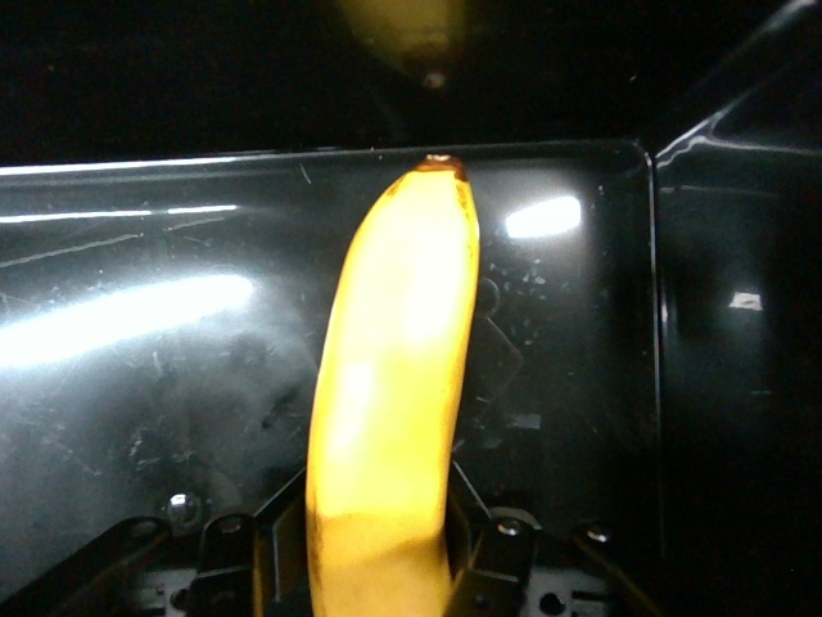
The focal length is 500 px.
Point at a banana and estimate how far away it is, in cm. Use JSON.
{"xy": [392, 366], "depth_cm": 11.7}
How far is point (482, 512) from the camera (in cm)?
12.7
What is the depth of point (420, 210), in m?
0.122
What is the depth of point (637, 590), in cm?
9.4
